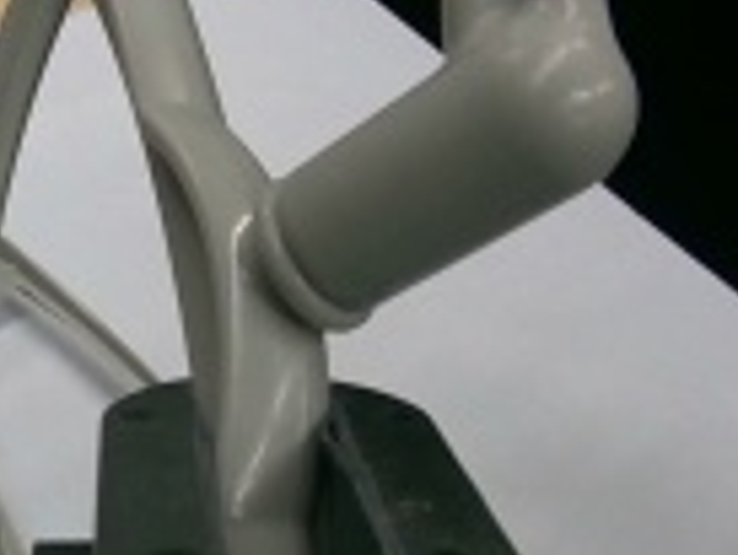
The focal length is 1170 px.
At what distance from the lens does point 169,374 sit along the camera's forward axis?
0.441 metres

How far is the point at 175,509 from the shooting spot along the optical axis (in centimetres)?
8.4

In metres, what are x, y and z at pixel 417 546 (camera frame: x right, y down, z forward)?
(0.003, 0.019, 0.081)

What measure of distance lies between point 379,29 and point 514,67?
2.022ft

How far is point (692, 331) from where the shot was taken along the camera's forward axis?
606mm

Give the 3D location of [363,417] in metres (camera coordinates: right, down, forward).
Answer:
(-0.001, 0.013, 0.105)

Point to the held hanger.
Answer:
(261, 422)

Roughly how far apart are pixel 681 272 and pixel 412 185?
1.865ft

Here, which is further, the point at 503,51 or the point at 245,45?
the point at 245,45

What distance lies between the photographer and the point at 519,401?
0.516 m

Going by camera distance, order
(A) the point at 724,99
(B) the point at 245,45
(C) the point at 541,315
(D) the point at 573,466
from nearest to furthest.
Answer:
(D) the point at 573,466, (C) the point at 541,315, (B) the point at 245,45, (A) the point at 724,99

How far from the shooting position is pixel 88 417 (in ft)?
1.347

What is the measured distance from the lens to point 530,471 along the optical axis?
1.601ft

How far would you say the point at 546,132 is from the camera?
89 mm

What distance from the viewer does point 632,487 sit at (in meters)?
0.508

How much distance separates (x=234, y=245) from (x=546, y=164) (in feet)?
0.110

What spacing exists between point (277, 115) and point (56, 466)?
0.255 m

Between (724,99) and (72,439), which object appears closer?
(72,439)
